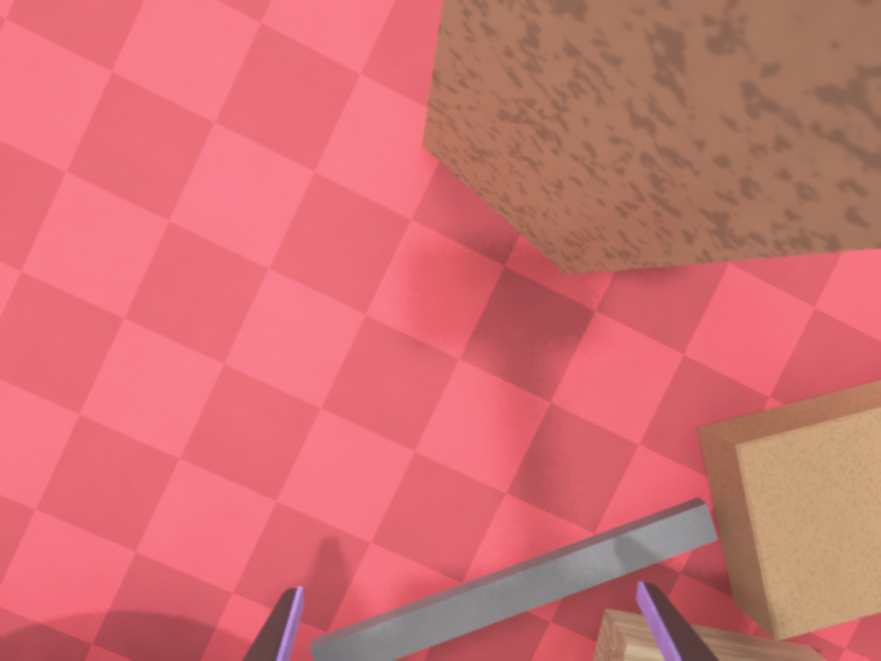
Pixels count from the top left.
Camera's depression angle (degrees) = 85°
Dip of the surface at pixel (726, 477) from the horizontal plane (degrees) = 90°
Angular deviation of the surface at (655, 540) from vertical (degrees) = 90°
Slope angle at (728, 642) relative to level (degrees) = 90°
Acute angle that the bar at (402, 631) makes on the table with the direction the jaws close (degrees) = 19°
